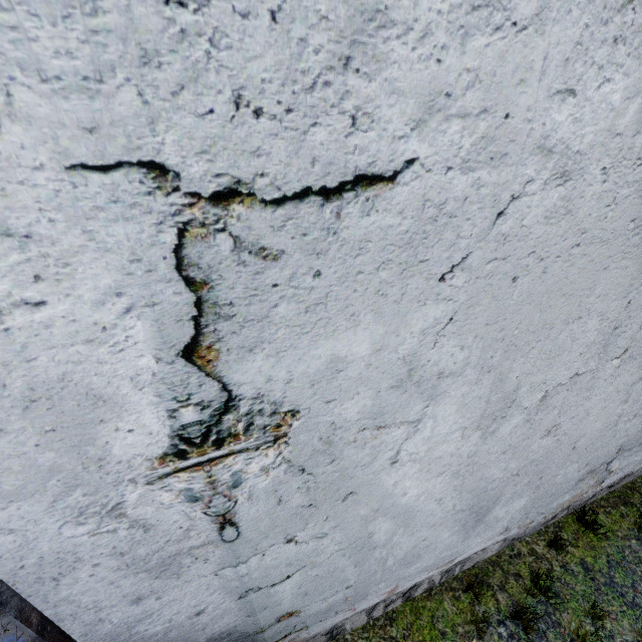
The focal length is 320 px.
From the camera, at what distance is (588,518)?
5102 millimetres

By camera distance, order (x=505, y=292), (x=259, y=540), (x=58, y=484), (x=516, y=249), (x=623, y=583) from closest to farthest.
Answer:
(x=58, y=484)
(x=516, y=249)
(x=505, y=292)
(x=259, y=540)
(x=623, y=583)

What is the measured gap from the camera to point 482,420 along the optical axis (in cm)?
260

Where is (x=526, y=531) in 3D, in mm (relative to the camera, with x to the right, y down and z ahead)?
(3031, 3105, 4742)

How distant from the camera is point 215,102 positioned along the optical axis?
988mm

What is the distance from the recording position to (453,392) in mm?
2250

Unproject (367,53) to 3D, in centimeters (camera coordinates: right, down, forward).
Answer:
(16, -89, 107)

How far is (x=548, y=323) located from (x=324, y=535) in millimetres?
2337

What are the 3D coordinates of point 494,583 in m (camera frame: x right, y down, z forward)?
(2.38, 3.61, 4.42)

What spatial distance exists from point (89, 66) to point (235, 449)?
1651mm

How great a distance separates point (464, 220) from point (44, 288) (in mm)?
1725

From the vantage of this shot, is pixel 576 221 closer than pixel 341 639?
Yes

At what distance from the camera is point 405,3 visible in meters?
1.04

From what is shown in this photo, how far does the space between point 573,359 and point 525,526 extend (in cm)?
336

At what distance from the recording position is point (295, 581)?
280cm

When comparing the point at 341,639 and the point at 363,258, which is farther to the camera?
the point at 341,639

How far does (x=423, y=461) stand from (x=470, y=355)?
1035 millimetres

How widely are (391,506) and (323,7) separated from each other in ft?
10.4

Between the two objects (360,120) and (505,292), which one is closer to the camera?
(360,120)

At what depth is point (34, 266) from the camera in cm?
102

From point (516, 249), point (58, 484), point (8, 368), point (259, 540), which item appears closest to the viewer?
point (8, 368)

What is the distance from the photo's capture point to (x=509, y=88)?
4.29 ft

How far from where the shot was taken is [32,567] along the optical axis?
1636mm
